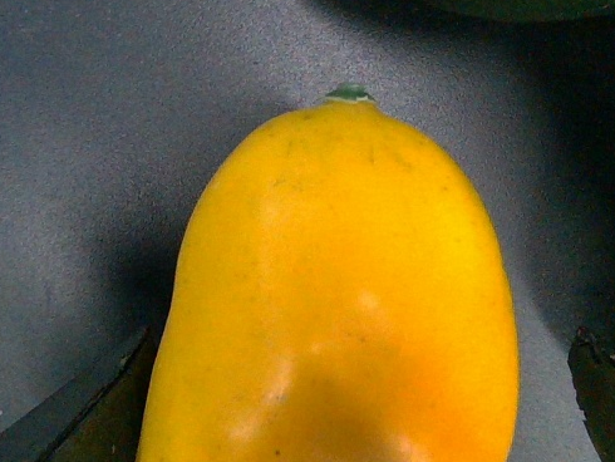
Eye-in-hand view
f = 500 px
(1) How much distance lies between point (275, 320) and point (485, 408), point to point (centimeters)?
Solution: Just about 3.4 cm.
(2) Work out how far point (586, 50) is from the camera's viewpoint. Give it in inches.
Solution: About 4.7 in from the camera.
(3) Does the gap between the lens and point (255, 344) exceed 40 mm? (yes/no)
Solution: Yes.
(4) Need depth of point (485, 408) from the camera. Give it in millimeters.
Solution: 73 mm, roughly.
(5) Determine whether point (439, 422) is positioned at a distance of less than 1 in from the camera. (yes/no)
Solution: No.
